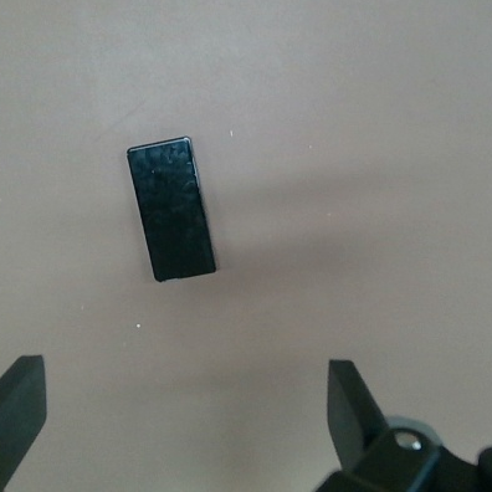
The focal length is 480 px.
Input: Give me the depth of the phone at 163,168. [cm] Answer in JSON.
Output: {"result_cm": 53.6}
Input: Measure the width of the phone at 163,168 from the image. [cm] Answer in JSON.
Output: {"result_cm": 7.0}
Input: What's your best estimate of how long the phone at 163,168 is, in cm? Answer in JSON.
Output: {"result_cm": 15.6}
